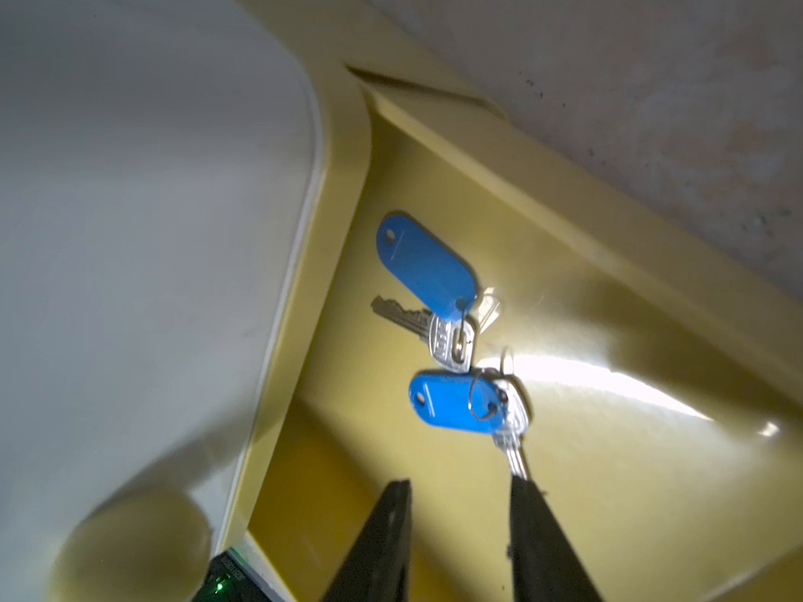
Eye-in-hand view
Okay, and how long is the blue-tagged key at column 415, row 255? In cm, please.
Maybe 4.9 cm.

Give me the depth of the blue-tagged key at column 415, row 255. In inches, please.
Roughly 6.0 in from the viewpoint.

